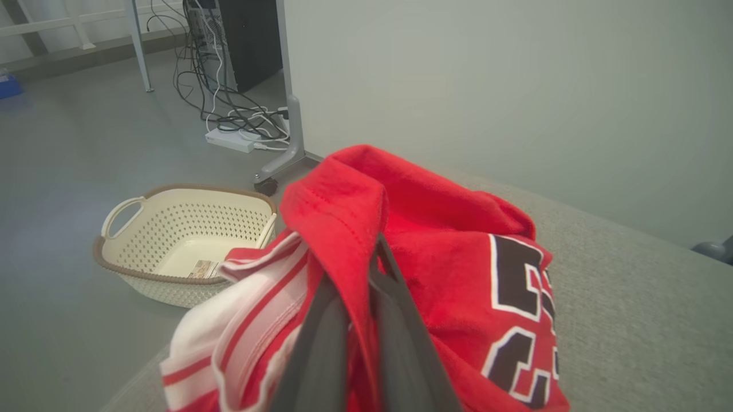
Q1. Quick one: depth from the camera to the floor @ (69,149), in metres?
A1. about 1.015 metres

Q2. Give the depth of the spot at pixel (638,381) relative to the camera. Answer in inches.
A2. about 5.9 inches

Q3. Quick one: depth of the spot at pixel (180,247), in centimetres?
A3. about 65.0 centimetres

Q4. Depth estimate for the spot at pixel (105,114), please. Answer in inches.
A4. about 49.2 inches

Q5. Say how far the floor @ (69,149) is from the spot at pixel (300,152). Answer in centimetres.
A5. about 95.2 centimetres

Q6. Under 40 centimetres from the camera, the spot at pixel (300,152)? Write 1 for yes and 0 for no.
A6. 0

